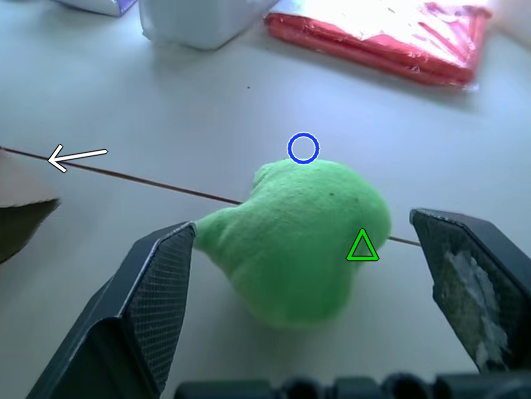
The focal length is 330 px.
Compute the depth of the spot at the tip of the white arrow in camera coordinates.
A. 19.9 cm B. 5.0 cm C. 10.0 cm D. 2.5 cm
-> A
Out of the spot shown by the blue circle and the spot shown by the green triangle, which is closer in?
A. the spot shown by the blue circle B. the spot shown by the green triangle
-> B
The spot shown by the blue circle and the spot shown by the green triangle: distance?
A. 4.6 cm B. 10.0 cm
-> B
